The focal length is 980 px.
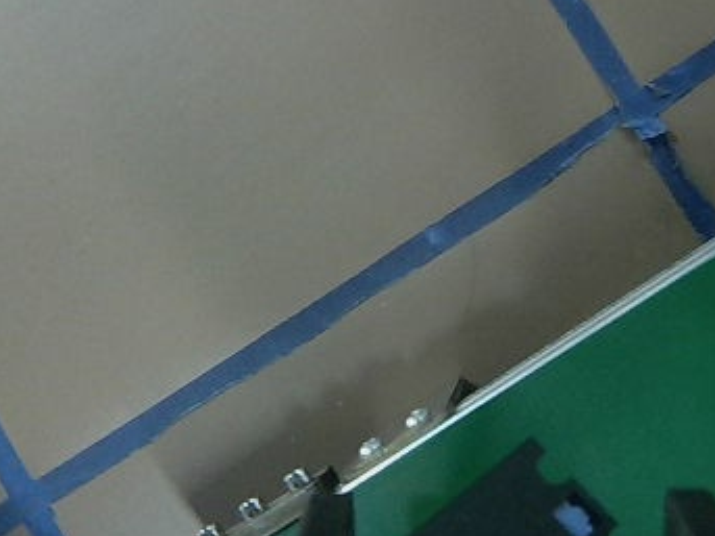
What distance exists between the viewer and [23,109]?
34.7 centimetres

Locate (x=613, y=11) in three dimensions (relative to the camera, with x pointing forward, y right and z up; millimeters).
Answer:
(307, 84, 84)

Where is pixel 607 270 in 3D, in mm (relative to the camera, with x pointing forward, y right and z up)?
(314, 82, -1)

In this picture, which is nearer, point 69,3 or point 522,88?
point 522,88

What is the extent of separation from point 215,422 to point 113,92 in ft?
0.389

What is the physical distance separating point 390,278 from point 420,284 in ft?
0.033

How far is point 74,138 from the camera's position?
34.5 cm

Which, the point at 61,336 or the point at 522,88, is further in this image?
the point at 61,336

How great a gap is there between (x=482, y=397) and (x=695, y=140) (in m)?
0.117

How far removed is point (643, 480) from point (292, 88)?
0.560 feet

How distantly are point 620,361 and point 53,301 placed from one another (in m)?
0.202

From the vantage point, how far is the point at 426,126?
0.322 metres

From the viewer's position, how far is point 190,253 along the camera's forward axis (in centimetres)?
34.0

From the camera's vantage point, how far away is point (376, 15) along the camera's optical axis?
0.323 metres

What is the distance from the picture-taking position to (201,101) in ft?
1.101

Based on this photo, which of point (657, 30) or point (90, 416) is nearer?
point (657, 30)

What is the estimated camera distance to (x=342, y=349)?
0.332 m

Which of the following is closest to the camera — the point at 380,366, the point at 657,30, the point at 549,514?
the point at 549,514

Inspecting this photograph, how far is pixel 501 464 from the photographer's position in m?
0.247

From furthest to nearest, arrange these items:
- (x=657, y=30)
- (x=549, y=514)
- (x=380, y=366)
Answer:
(x=380, y=366) → (x=657, y=30) → (x=549, y=514)

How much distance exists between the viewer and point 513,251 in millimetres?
319

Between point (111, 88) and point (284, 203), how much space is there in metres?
0.073

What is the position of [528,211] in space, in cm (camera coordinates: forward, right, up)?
(31.8, 5.6, 1.9)
